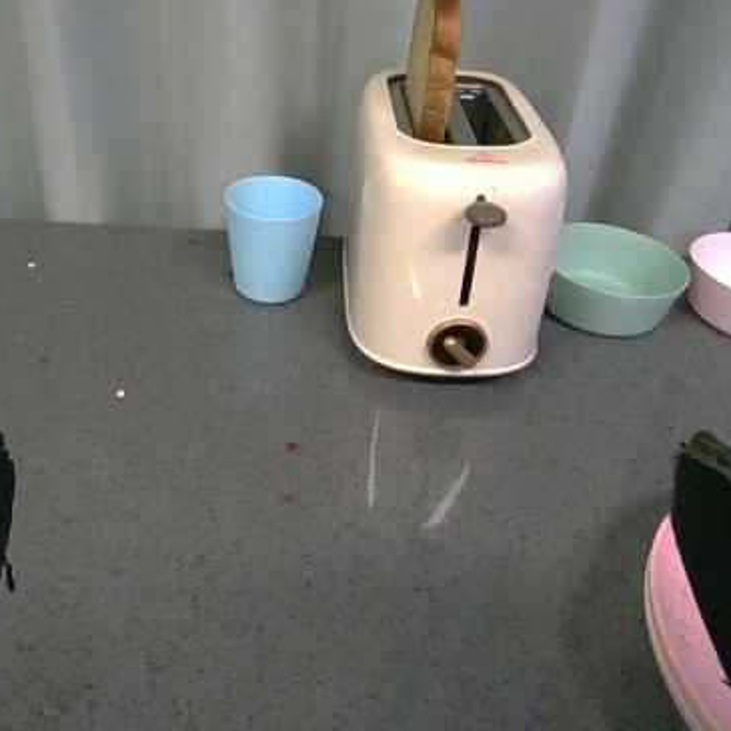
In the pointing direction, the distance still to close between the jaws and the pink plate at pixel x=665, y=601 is one hundred eighty-two millimetres.
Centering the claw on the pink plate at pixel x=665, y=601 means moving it one hundred eighty-five millimetres right and two hundred fifty-four millimetres down.
